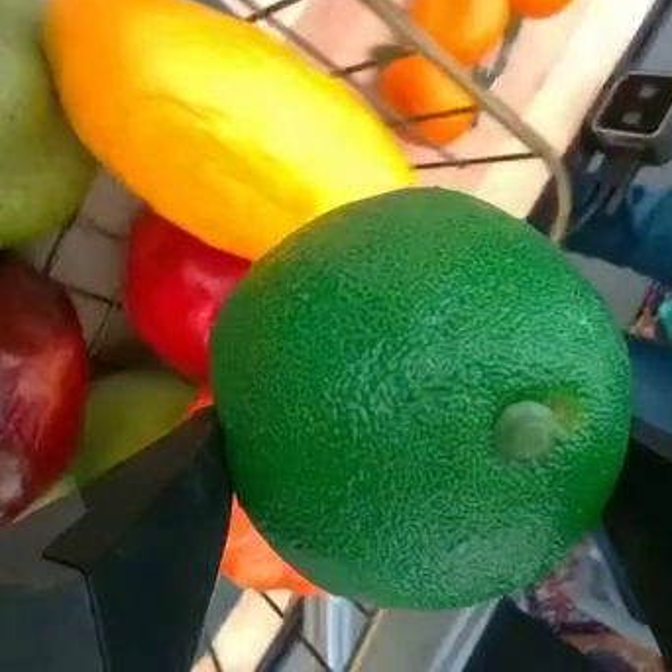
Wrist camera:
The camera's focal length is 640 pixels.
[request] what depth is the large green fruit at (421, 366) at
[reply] around 7.9cm
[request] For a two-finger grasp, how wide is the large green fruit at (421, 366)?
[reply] around 5.8cm
